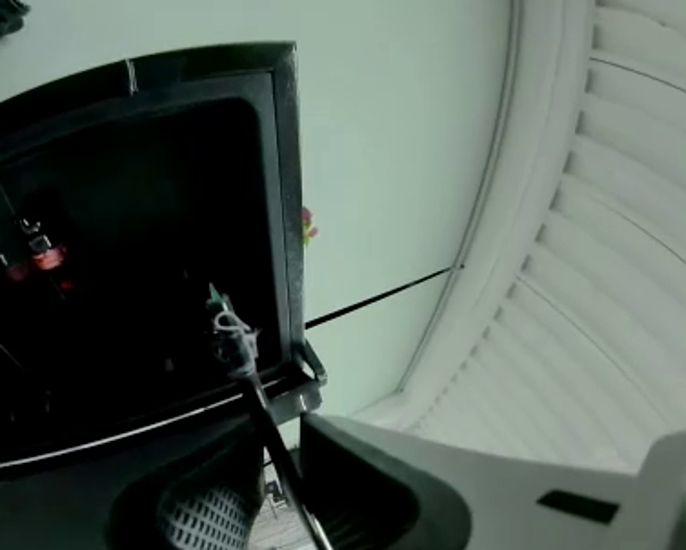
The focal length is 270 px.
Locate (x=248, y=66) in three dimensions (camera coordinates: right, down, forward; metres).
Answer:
(-0.055, -0.138, 0.149)

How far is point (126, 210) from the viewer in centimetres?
38.3

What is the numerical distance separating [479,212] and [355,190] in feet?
3.335

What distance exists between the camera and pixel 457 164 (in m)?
1.395

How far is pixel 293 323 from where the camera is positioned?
1.050ft

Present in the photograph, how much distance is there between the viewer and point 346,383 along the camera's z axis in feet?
7.164

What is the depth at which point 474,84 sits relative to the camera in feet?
3.789

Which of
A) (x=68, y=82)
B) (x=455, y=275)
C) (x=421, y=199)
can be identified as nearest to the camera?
(x=68, y=82)

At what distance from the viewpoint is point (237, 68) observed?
14.6 centimetres

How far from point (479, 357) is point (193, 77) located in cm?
279.3

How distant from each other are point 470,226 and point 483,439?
2.180 m

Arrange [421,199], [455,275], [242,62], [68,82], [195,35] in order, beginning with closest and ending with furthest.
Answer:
[68,82]
[242,62]
[195,35]
[421,199]
[455,275]

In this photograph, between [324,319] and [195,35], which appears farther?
[324,319]

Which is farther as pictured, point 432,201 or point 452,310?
point 452,310

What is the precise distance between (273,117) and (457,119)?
4.425ft

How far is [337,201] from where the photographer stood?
1088 millimetres

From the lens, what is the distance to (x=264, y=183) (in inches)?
8.08

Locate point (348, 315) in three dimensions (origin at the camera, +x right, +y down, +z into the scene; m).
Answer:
(0.035, 0.237, 1.601)

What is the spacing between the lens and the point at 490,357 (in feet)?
7.618

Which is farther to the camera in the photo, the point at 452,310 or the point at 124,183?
the point at 452,310

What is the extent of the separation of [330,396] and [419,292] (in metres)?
1.094

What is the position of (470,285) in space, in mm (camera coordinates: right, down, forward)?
(936, 68, 2012)

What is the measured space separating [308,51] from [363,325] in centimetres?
145.9
